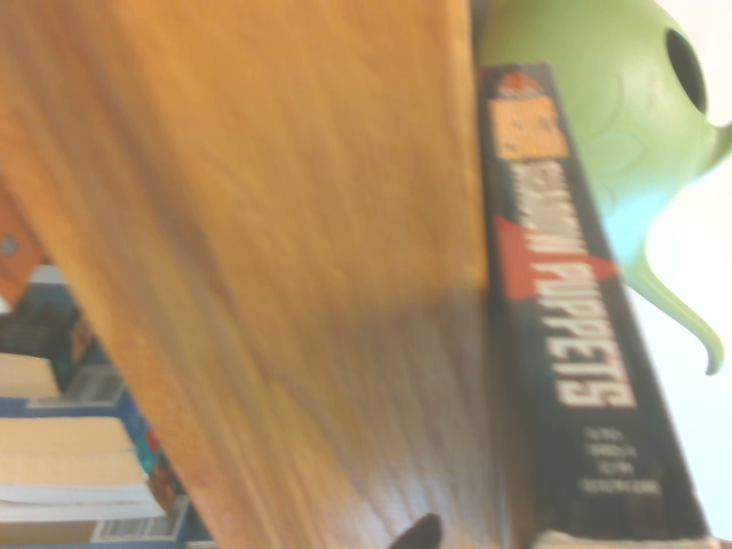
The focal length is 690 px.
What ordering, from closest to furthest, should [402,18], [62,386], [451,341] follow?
[402,18] < [451,341] < [62,386]

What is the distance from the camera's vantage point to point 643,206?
51.8 centimetres

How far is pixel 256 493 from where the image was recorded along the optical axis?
8.48 inches

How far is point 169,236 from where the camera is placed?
147 mm

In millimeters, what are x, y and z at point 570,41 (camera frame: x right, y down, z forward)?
(128, -143, 443)

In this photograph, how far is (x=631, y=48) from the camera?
0.45m

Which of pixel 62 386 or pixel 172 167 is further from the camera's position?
pixel 62 386

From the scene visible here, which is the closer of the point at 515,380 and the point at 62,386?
the point at 515,380

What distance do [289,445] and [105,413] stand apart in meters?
0.17

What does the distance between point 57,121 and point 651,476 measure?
121 mm

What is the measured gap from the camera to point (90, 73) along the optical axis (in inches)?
4.92

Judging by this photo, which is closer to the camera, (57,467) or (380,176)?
(380,176)

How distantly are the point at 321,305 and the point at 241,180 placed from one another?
0.03 meters

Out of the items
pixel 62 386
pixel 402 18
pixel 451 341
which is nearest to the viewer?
pixel 402 18

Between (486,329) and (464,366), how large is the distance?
12 mm

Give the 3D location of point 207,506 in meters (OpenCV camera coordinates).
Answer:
(-0.054, 0.081, 0.237)

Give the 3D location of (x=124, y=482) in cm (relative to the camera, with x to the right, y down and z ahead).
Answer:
(-12.5, 11.0, 36.0)

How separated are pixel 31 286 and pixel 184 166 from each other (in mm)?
268

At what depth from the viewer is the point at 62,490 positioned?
0.37m

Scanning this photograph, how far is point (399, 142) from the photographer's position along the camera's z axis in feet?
0.41

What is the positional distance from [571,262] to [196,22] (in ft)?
0.28

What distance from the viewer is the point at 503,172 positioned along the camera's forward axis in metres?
0.18

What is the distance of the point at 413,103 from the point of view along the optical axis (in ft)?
0.39
